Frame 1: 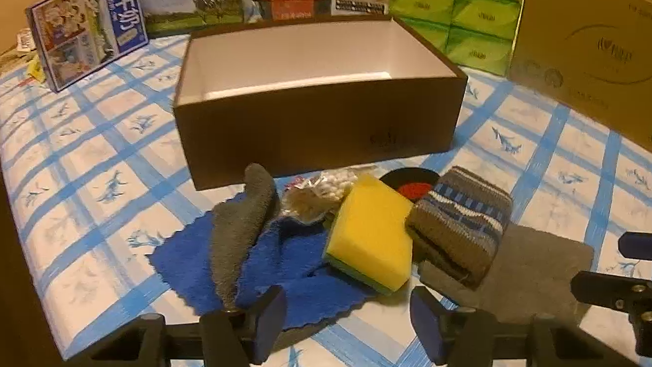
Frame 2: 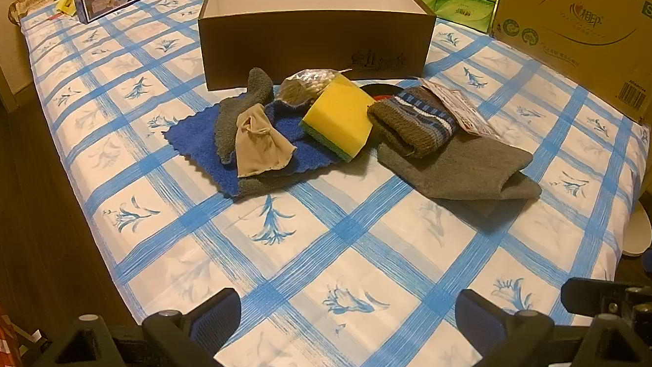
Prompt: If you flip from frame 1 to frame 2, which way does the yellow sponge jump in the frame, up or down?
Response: Up

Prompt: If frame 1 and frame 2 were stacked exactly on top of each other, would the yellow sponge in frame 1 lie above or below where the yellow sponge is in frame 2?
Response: Below

